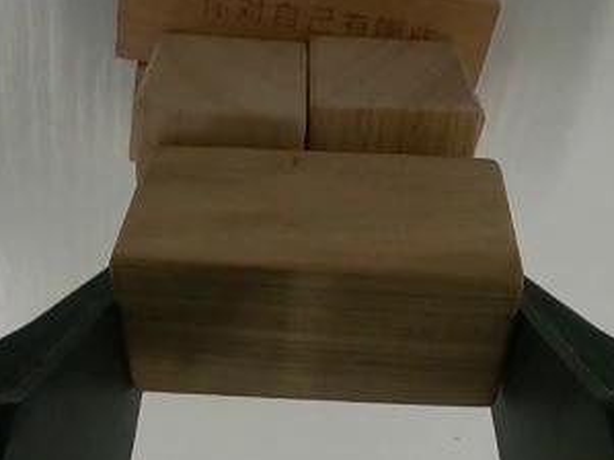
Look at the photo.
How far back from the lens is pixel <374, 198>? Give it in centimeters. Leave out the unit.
12.9

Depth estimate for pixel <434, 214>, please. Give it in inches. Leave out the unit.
5.0

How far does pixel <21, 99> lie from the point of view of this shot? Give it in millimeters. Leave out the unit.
183

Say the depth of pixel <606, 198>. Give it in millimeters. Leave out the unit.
201

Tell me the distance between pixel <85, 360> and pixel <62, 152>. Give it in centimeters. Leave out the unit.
9.5

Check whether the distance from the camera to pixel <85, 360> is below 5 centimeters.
No

